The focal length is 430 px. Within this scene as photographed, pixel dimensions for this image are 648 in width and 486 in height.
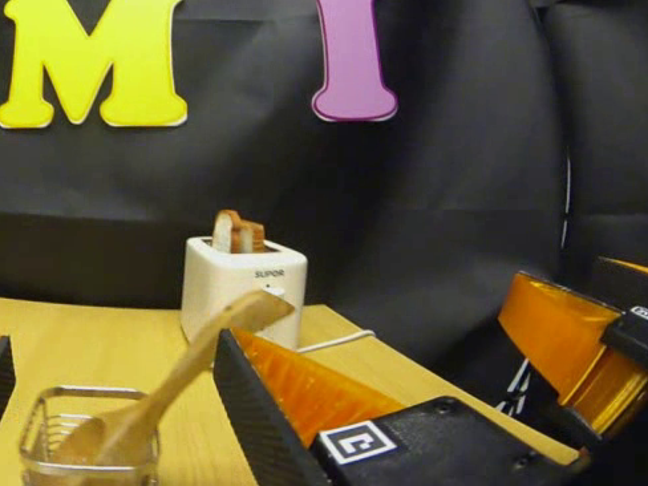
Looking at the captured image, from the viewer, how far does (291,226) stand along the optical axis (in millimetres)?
670

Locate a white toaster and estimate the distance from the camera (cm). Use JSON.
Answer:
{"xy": [243, 283], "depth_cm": 45.9}

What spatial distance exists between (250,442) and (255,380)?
2.3cm

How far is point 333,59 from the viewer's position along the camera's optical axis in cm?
61.1

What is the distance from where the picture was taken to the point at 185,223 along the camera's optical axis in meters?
0.617

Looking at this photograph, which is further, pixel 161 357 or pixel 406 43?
pixel 406 43

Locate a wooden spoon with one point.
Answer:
(153, 406)

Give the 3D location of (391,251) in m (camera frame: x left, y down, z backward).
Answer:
(-0.114, 0.019, -0.706)

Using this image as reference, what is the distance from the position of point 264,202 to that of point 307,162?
9.5cm

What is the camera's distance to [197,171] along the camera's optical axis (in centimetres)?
60.1

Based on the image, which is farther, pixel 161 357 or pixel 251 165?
pixel 251 165

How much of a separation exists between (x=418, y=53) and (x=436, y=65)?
38 mm

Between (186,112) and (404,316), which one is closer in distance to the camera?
(186,112)

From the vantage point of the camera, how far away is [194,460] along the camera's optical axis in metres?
0.307

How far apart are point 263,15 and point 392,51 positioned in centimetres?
22.2

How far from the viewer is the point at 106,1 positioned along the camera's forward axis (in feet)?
1.673

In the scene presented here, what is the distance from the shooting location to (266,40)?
582 mm

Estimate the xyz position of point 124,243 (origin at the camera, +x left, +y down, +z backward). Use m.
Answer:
(0.307, 0.007, -0.602)

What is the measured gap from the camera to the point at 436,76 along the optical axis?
65.6 cm

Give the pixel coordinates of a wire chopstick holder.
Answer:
[89, 476]
